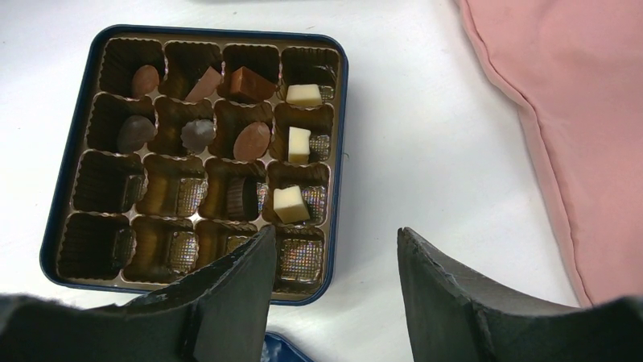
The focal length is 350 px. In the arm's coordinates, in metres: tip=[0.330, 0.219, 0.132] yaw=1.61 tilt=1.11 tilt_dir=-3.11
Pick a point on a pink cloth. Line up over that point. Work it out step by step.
Pink cloth: pixel (581, 56)
Spot straight below the gripper: (335, 246)
Error right in the image ≈ 0.195 m
Error up in the image ≈ 0.150 m
Image right, in the arm's axes = (cos(yaw), sin(yaw)) = (cos(1.61), sin(1.61)) = (-0.039, 0.999)
Image up, in the arm's axes = (-sin(yaw), cos(yaw)) = (-0.999, -0.039)
Move = error right × image right + error up × image up = 0.195 × (-0.039, 0.999) + 0.150 × (-0.999, -0.039) = (-0.157, 0.189) m
Target = tip + move = (0.330, 0.219) + (-0.157, 0.189) = (0.173, 0.408) m
Length of the move = √((-0.157)² + 0.189²) = 0.246 m
Lined up before moving (within 0.02 m)? 0.246 ≥ 0.02, so no
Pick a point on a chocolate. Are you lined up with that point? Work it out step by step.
Chocolate: pixel (252, 89)
Spot straight below the gripper: (335, 246)
Error right in the image ≈ -0.063 m
Error up in the image ≈ 0.120 m
Image right, in the arm's axes = (cos(yaw), sin(yaw)) = (cos(1.61), sin(1.61)) = (-0.039, 0.999)
Image up, in the arm's axes = (-sin(yaw), cos(yaw)) = (-0.999, -0.039)
Move = error right × image right + error up × image up = -0.063 × (-0.039, 0.999) + 0.120 × (-0.999, -0.039) = (-0.117, -0.068) m
Target = tip + move = (0.330, 0.219) + (-0.117, -0.068) = (0.213, 0.151) m
Length of the move = √((-0.117)² + (-0.068)²) = 0.135 m
Lined up (within 0.02 m)? 0.135 ≥ 0.02, so no
